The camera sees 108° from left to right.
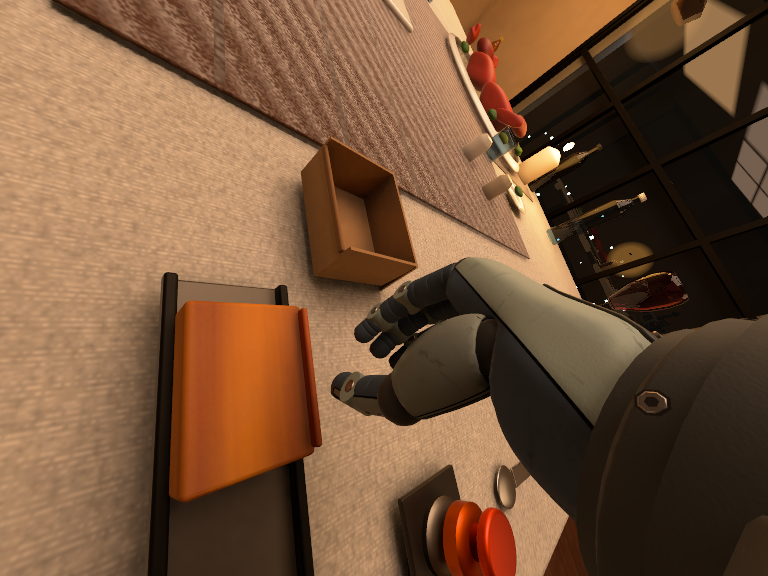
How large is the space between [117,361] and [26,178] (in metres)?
0.114

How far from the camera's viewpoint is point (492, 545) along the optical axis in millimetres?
207

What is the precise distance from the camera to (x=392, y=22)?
783 millimetres

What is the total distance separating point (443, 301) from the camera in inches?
5.74

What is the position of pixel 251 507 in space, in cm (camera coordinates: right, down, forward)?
(-7.5, 12.4, 15.8)

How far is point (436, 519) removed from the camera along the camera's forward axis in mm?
241

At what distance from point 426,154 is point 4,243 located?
597 millimetres

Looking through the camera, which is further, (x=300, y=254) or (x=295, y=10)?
(x=295, y=10)

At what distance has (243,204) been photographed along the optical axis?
0.813 ft

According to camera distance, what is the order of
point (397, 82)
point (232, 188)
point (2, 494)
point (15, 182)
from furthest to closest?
point (397, 82), point (232, 188), point (15, 182), point (2, 494)

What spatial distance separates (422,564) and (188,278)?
0.285 meters

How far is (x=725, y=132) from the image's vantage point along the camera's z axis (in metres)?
2.119

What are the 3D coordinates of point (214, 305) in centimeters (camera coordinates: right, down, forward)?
(-9.1, 0.9, 15.1)

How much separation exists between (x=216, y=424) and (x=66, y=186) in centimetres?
17.0

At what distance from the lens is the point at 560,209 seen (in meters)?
2.830

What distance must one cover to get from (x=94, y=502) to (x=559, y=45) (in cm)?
447.3

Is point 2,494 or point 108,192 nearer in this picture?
point 2,494

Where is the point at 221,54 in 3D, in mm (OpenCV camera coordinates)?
(-164, -235, 282)

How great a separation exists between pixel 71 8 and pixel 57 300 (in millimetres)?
217

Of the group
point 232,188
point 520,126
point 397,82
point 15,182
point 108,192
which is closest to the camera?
point 15,182

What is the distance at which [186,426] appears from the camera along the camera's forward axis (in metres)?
0.125

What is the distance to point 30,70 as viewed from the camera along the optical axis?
0.175m
